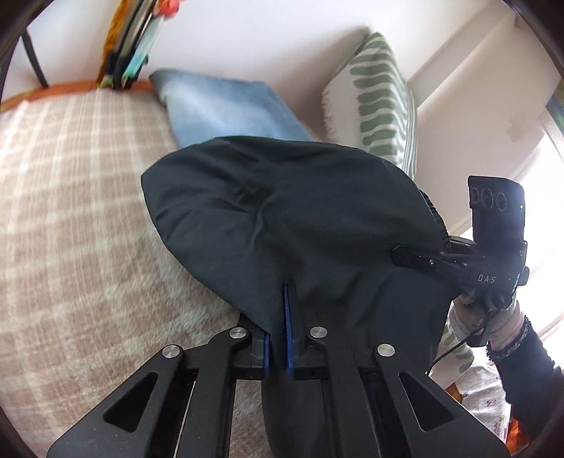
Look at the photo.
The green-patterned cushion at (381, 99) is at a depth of 457 millimetres.
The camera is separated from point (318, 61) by 467 millimetres.
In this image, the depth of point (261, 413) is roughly 127 millimetres.
